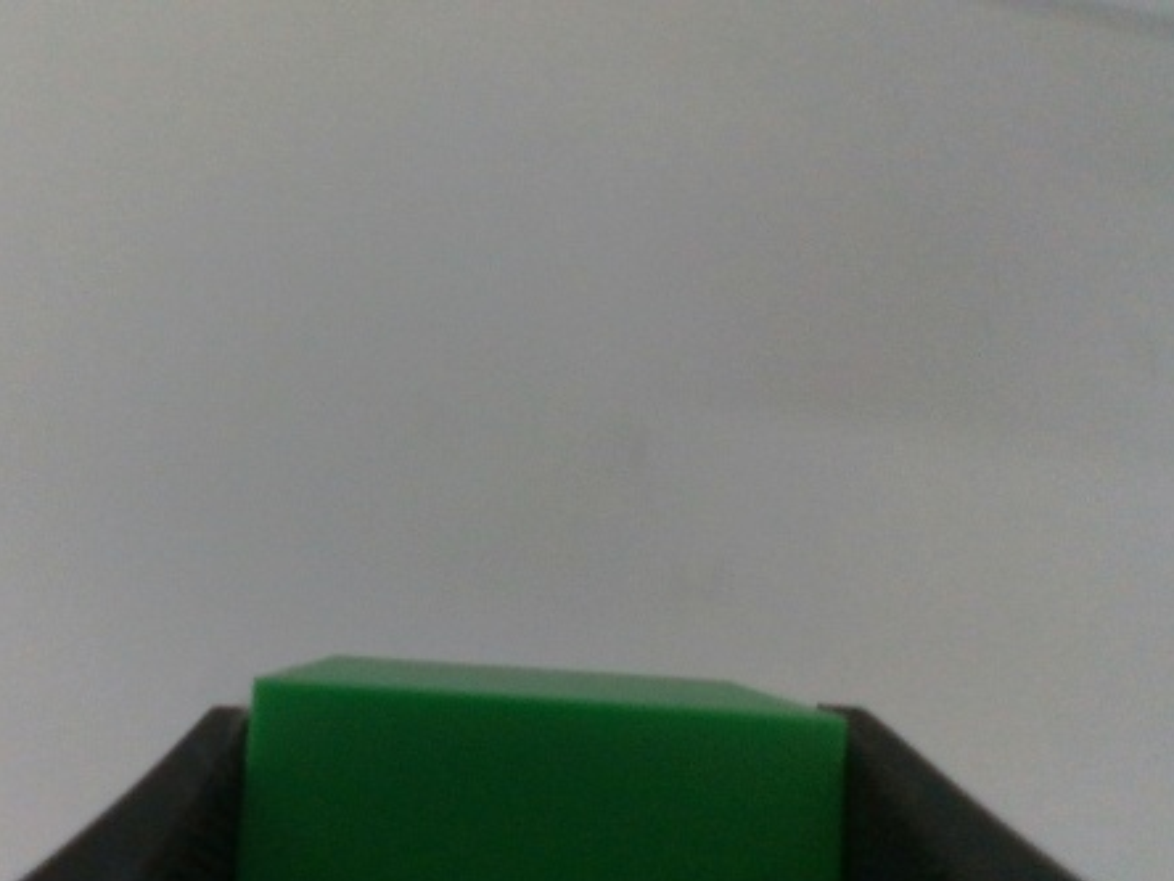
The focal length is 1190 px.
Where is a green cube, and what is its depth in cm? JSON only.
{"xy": [498, 808], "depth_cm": 10.5}
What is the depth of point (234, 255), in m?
0.295
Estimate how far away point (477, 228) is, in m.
0.298
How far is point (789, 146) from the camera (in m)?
0.312
